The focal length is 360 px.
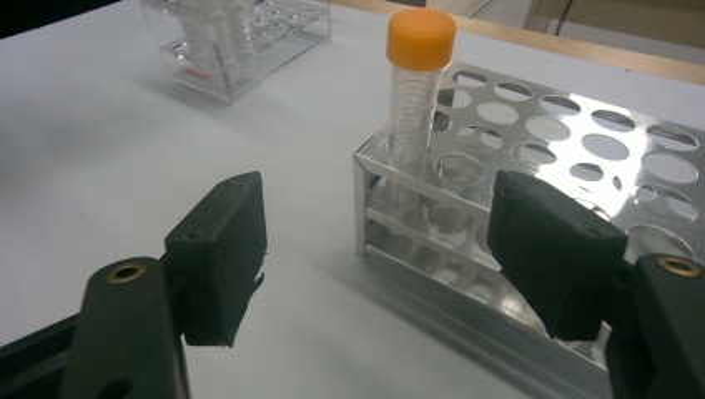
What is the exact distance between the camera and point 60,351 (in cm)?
6.0

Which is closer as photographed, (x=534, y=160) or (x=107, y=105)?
(x=534, y=160)

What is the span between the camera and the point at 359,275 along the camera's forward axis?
0.641 ft

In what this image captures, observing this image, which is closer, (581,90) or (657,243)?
(657,243)

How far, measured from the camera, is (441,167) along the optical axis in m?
0.15

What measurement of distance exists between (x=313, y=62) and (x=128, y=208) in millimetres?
220

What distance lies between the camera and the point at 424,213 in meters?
0.17

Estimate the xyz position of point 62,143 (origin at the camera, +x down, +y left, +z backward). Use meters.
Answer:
(-0.044, 0.222, -0.275)

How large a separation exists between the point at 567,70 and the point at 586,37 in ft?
4.03

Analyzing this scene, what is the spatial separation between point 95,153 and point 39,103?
0.11 metres

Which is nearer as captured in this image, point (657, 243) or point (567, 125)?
point (657, 243)

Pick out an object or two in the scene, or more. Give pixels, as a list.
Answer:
- metal rack [531,167]
- clear rack [240,42]

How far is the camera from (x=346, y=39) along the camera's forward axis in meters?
0.40

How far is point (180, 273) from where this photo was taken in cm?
7.2

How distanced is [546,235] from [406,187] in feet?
0.24

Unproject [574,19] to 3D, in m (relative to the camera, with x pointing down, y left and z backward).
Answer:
(-0.645, -0.792, -1.270)

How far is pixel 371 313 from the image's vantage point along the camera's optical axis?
18.0 centimetres

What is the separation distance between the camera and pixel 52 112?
0.998 feet
